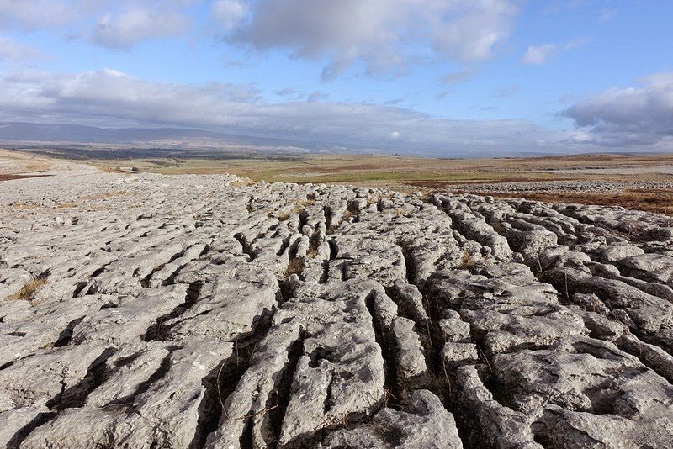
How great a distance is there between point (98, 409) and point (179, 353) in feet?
7.23

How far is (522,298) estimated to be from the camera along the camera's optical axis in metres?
13.1

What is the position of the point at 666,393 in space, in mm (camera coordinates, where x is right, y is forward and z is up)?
(7376, 8156, -3786)

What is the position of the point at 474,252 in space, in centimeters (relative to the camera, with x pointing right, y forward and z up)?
(693, 1828, -141)

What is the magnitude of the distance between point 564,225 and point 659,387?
1573cm

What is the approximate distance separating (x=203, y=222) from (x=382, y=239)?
1374 cm

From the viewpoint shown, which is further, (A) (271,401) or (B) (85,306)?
(B) (85,306)

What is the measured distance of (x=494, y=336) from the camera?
35.4 feet

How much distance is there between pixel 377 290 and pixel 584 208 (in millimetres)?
21940

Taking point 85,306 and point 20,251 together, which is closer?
point 85,306

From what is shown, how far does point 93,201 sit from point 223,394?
38.1 meters

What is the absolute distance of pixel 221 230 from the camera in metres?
24.0

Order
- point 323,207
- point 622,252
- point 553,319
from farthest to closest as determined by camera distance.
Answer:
point 323,207 → point 622,252 → point 553,319

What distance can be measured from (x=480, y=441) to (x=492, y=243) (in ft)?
44.6

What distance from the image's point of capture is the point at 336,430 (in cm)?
768

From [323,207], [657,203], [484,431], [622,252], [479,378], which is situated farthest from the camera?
[657,203]

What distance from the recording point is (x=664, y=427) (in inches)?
288

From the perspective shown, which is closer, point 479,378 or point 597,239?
point 479,378

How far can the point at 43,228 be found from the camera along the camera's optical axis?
2459 cm

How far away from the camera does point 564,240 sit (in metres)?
20.4

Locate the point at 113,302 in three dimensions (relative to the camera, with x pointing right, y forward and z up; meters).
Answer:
(-8.38, 13.75, -2.93)

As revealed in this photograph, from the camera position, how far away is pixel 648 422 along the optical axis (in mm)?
7445

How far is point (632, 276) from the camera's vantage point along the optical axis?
49.9 feet
